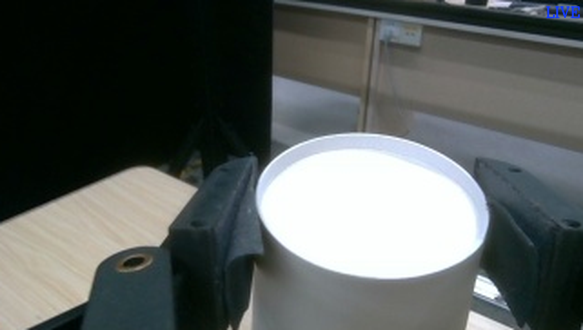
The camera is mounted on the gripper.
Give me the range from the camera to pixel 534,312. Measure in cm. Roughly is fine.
7 cm

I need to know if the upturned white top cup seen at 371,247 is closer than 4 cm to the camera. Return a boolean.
False

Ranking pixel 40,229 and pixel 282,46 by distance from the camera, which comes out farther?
Pixel 282,46

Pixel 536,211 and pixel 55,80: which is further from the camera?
Pixel 55,80

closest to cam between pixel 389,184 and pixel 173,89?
Pixel 389,184

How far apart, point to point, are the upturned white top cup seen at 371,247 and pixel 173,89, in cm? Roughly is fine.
143 cm

